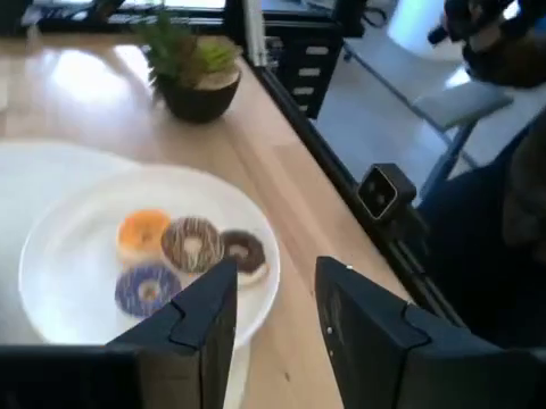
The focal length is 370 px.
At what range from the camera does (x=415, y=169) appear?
2.093m

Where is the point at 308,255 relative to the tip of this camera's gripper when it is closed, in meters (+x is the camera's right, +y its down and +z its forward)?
(0.032, 0.029, 0.251)

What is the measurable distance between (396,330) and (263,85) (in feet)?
1.766

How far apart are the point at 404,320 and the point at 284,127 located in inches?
17.31

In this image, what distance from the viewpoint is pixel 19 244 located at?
0.945ft

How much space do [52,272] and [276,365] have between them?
18.6cm

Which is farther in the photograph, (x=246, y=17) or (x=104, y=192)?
(x=246, y=17)

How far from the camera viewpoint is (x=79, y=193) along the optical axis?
0.308m

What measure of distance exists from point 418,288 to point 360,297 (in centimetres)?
30.6

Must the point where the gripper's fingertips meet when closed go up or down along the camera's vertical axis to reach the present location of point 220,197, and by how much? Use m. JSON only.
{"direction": "up", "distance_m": 0.027}

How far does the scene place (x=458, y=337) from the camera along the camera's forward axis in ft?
0.205

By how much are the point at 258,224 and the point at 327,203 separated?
0.348 ft

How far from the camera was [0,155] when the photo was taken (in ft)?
1.124

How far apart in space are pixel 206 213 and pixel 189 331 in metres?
0.295

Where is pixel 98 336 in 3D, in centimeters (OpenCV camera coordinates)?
(-12.3, 9.3, 24.9)

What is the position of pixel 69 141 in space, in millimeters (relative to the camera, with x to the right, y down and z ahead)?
(-219, -68, 381)

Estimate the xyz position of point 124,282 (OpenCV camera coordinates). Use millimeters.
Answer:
(-113, 59, 271)

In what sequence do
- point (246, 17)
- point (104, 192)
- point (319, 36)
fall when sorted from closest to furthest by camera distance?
point (104, 192) → point (246, 17) → point (319, 36)

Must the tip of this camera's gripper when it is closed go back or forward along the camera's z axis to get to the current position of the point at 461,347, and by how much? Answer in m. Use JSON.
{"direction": "back", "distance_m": 0.051}

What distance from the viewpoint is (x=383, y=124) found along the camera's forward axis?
2361 mm

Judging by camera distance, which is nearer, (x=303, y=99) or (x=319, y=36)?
(x=319, y=36)

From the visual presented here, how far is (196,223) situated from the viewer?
0.298 meters

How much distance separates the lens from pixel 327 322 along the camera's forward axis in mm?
97

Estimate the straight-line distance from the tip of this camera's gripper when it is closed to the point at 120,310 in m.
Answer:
0.204

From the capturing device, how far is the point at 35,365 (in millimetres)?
32

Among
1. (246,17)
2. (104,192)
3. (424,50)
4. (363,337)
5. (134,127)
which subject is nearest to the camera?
(363,337)

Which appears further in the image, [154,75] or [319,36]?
[319,36]
